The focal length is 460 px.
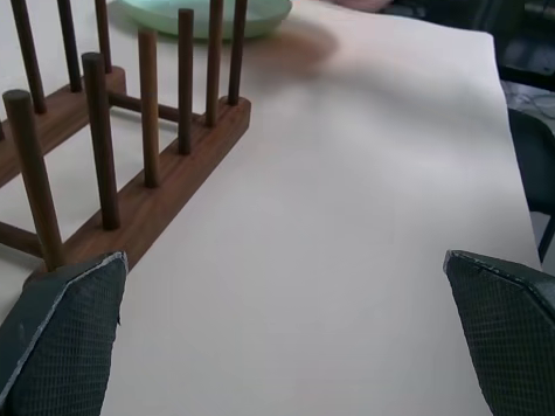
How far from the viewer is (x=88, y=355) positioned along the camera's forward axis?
0.251 feet

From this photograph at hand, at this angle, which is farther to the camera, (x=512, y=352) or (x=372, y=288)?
(x=372, y=288)

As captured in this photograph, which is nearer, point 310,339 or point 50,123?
point 310,339

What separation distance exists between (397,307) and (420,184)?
113 mm

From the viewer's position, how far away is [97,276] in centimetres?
8.3

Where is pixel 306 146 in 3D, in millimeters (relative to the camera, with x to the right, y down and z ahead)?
(19, -42, 319)

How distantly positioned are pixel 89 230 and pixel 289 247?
0.10m

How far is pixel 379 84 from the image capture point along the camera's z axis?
428 millimetres

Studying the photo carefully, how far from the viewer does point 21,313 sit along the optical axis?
0.218ft

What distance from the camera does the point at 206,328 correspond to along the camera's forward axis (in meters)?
0.19

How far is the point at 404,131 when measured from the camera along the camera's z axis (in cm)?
35.8

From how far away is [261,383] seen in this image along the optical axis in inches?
6.67

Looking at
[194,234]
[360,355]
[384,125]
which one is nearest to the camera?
[360,355]

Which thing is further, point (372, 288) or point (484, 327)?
point (372, 288)

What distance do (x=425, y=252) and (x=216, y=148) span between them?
0.13m

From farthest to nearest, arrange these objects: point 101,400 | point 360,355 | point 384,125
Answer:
point 384,125 > point 360,355 > point 101,400

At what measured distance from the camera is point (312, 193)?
10.83 inches

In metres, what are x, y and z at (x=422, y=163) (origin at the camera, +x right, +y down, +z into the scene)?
(0.098, -0.031, 0.324)

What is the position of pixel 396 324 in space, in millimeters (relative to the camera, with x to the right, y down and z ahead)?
(52, 51, 203)

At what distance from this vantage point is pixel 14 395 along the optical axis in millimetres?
55

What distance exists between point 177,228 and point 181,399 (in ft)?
0.32

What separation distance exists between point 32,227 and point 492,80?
447 millimetres

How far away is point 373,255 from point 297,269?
4.2 centimetres
